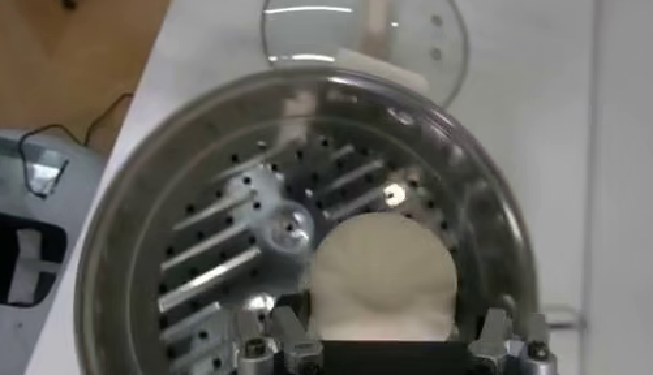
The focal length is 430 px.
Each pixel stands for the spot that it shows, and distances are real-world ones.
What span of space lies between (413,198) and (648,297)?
30.2cm

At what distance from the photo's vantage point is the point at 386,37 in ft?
1.932

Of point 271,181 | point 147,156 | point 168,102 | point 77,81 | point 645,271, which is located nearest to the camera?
point 147,156

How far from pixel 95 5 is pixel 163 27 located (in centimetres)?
100.1

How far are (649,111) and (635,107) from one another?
0.087ft

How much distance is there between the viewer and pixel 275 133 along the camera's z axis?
367 millimetres

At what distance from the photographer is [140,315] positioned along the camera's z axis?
0.314 metres

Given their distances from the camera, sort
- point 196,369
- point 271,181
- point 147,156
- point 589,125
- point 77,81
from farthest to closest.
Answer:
point 77,81 > point 589,125 > point 271,181 > point 196,369 > point 147,156

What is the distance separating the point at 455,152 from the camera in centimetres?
32.1

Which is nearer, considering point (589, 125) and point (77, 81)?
point (589, 125)

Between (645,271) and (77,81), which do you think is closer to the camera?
(645,271)

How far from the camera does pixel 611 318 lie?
46.9 centimetres

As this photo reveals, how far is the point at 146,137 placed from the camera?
0.286m

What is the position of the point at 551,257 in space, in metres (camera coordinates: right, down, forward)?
(0.290, 0.089, 0.522)

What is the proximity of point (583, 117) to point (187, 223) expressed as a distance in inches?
21.82

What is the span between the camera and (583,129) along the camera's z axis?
58.3 cm

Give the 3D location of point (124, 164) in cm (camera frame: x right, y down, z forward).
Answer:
(-12.7, -1.4, 28.1)

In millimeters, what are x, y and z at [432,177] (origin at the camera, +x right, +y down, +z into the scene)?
(89, -8, 352)

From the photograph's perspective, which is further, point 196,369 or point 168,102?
point 168,102

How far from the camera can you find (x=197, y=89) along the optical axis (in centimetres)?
54.0

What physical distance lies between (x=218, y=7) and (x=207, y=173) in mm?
315

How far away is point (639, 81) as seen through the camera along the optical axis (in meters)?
0.525

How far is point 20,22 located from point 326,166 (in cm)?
137.3
